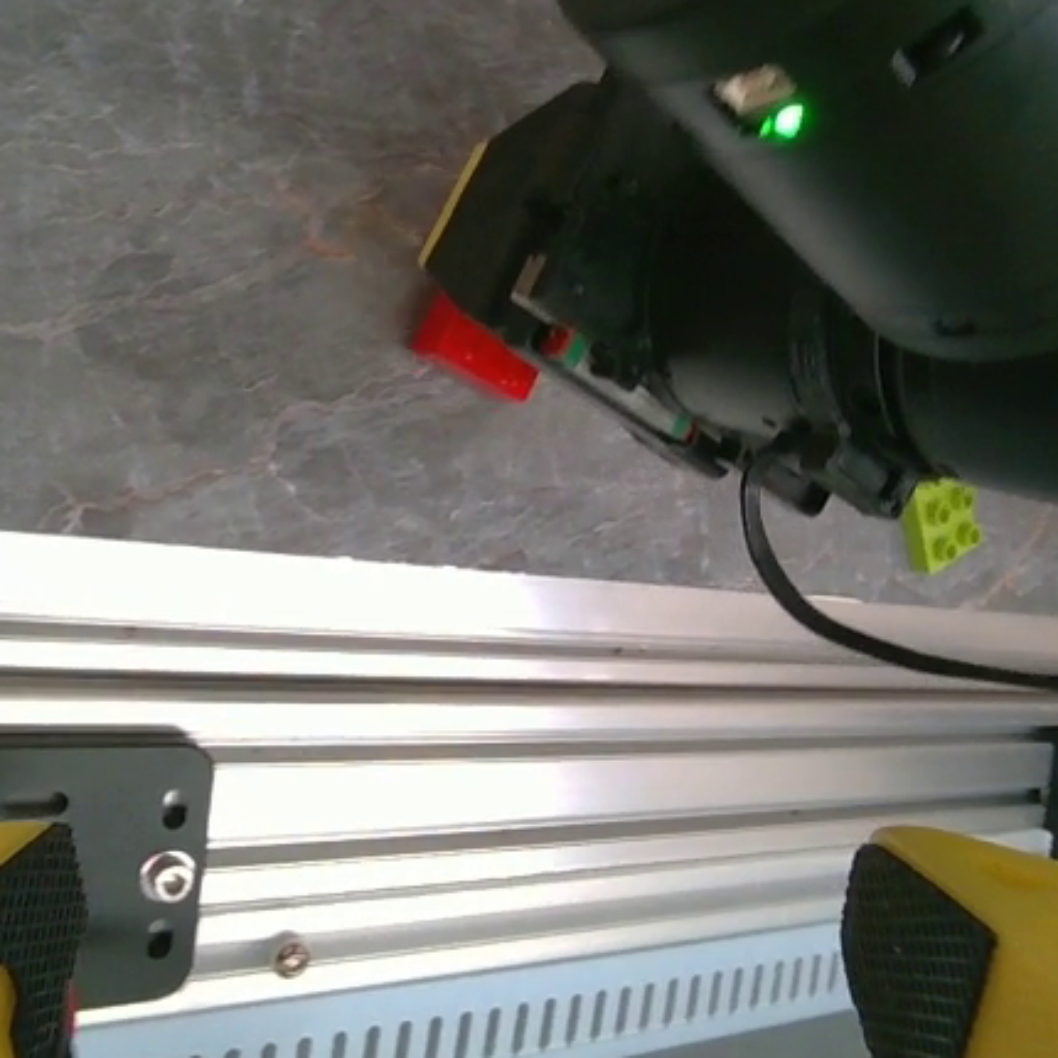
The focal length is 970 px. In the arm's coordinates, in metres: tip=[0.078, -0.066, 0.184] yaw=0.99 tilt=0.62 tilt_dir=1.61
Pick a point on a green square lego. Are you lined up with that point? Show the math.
Green square lego: at (941, 513)
Where the gripper would land, going straight down: (119, 584)
Offset right in the picture ≈ 0.318 m
Offset up in the picture ≈ -0.003 m
Picture right, in the arm's axes = (cos(yaw), sin(yaw)) = (cos(0.99), sin(0.99)) = (0.549, 0.836)
Picture up, in the arm's axes = (-sin(yaw), cos(yaw)) = (-0.836, 0.549)
Move = offset right × picture right + offset up × picture up = 0.318 × (0.549, 0.836) + (-0.003) × (-0.836, 0.549) = (0.177, 0.264) m
Goal = tip + move = (0.078, -0.066) + (0.177, 0.264) = (0.255, 0.198) m
Distance to move = √(0.177² + 0.264²) = 0.318 m
Lined up (within 0.02 m)? 0.318 ≥ 0.02, so no
